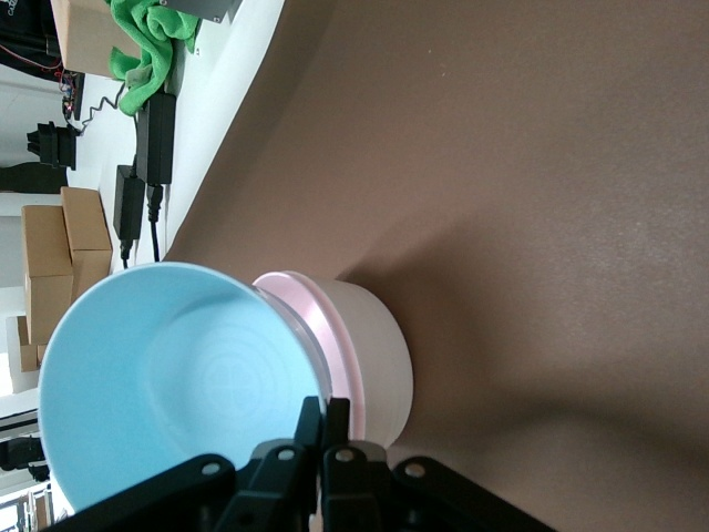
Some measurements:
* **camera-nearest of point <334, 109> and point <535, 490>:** Point <535, 490>
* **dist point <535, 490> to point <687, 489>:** 5.5 cm
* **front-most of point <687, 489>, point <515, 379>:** Point <687, 489>
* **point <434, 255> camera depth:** 21.1 cm
